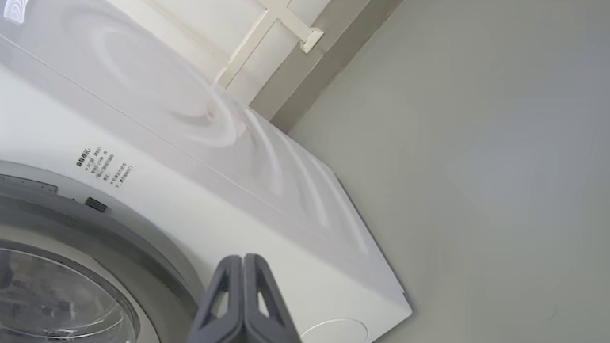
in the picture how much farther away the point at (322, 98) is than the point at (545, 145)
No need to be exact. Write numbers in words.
fifty-seven centimetres
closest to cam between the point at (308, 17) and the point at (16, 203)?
the point at (16, 203)
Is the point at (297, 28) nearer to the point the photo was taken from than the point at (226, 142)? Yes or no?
no
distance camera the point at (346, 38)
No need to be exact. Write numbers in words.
one hundred ten centimetres
